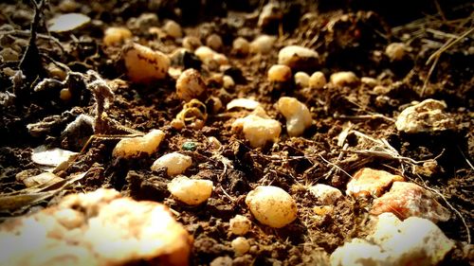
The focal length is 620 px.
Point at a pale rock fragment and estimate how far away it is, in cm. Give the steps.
Position in the image: (410, 203)
Opposite edges: (373, 200), (448, 211)
Size in pixels = sqrt((448 - 373)^2 + (211 - 200)^2) = 76 px
Actual size ≈ 2.6 cm
Depth = focal length * actual size / size in pixels = 620 * 2.6 / 76 = 21.2 cm
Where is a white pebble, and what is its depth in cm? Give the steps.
Position in the image: (425, 117)
Opposite edges: (396, 120), (448, 115)
Size in pixels = sqrt((448 - 396)^2 + (120 - 115)^2) = 52 px
Actual size ≈ 2.1 cm
Depth = focal length * actual size / size in pixels = 620 * 2.1 / 52 = 25.0 cm
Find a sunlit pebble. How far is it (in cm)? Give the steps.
Position in the image: (116, 35)
Opposite edges: (102, 40), (131, 31)
Size in pixels = sqrt((131 - 102)^2 + (40 - 31)^2) = 30 px
Actual size ≈ 1.5 cm
Depth = focal length * actual size / size in pixels = 620 * 1.5 / 30 = 31.0 cm
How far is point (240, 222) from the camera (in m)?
0.21
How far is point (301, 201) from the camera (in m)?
0.23
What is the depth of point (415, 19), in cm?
34.7
